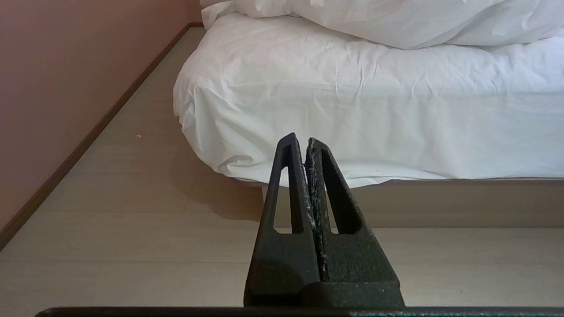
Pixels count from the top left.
Operator: camera to point (x=137, y=61) distance pls
Report lengths in inches. Number only.
Robot: 67.2
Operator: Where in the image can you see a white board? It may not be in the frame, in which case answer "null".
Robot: null
